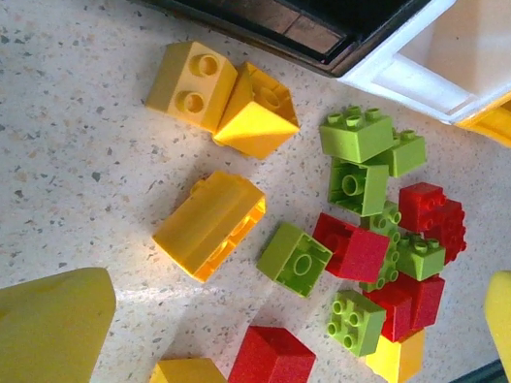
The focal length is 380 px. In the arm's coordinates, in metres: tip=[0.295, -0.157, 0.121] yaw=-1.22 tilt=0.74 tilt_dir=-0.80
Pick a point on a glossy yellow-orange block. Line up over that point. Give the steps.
Glossy yellow-orange block: pixel (225, 206)
Going straight down, the gripper lands at: (149, 188)
Gap right in the image ≈ 0.024 m
Gap up in the image ≈ -0.005 m
Image right, in the arm's axes = (cos(yaw), sin(yaw)) = (cos(-1.22), sin(-1.22)) = (0.344, -0.939)
Image up, in the arm's axes = (-sin(yaw), cos(yaw)) = (0.939, 0.344)
Move = gap right × image right + gap up × image up = 0.024 × (0.344, -0.939) + (-0.005) × (0.939, 0.344) = (0.004, -0.024) m
Goal = tip + move = (0.295, -0.157) + (0.004, -0.024) = (0.299, -0.181) m
Length of the move = √(0.004² + (-0.024)²) = 0.024 m
Lined up already (within 0.02 m)? 0.024 ≥ 0.02, so no
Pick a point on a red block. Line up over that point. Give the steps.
Red block: pixel (271, 356)
Going straight down, the gripper lands at: (149, 188)
Gap right in the image ≈ 0.051 m
Gap up in the image ≈ -0.101 m
Image right, in the arm's axes = (cos(yaw), sin(yaw)) = (cos(-1.22), sin(-1.22)) = (0.344, -0.939)
Image up, in the arm's axes = (-sin(yaw), cos(yaw)) = (0.939, 0.344)
Move = gap right × image right + gap up × image up = 0.051 × (0.344, -0.939) + (-0.101) × (0.939, 0.344) = (-0.077, -0.083) m
Goal = tip + move = (0.295, -0.157) + (-0.077, -0.083) = (0.218, -0.240) m
Length of the move = √((-0.077)² + (-0.083)²) = 0.113 m
Lined up already (within 0.02 m)? 0.113 ≥ 0.02, so no
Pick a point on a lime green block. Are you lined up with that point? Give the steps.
Lime green block: pixel (354, 136)
Going straight down, the gripper lands at: (149, 188)
Gap right in the image ≈ 0.105 m
Gap up in the image ≈ 0.019 m
Image right, in the arm's axes = (cos(yaw), sin(yaw)) = (cos(-1.22), sin(-1.22)) = (0.344, -0.939)
Image up, in the arm's axes = (-sin(yaw), cos(yaw)) = (0.939, 0.344)
Move = gap right × image right + gap up × image up = 0.105 × (0.344, -0.939) + 0.019 × (0.939, 0.344) = (0.054, -0.092) m
Goal = tip + move = (0.295, -0.157) + (0.054, -0.092) = (0.349, -0.249) m
Length of the move = √(0.054² + (-0.092)²) = 0.107 m
Lined up (within 0.02 m)? 0.107 ≥ 0.02, so no
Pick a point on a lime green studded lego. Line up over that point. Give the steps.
Lime green studded lego: pixel (356, 322)
Going straight down, the gripper lands at: (149, 188)
Gap right in the image ≈ 0.121 m
Gap up in the image ≈ -0.110 m
Image right, in the arm's axes = (cos(yaw), sin(yaw)) = (cos(-1.22), sin(-1.22)) = (0.344, -0.939)
Image up, in the arm's axes = (-sin(yaw), cos(yaw)) = (0.939, 0.344)
Move = gap right × image right + gap up × image up = 0.121 × (0.344, -0.939) + (-0.110) × (0.939, 0.344) = (-0.062, -0.151) m
Goal = tip + move = (0.295, -0.157) + (-0.062, -0.151) = (0.233, -0.308) m
Length of the move = √((-0.062)² + (-0.151)²) = 0.163 m
Lined up already (within 0.02 m)? 0.163 ≥ 0.02, so no
